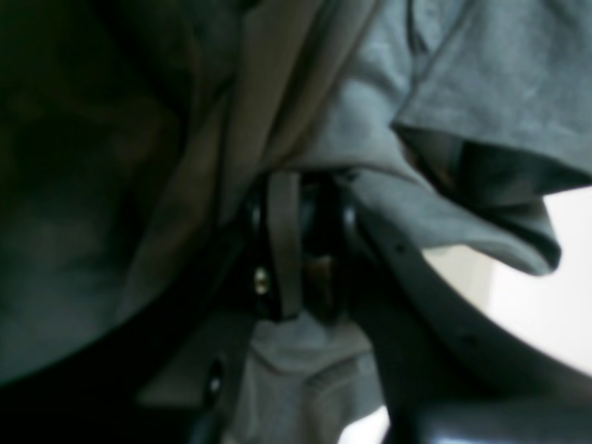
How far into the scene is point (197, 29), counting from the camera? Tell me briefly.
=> About 12.0 centimetres from the camera.
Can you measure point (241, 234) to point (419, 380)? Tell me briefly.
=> Somewhere around 5.5 centimetres.
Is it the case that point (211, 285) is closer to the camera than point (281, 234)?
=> Yep.
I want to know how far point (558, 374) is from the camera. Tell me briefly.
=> I'd say 4.8 centimetres.
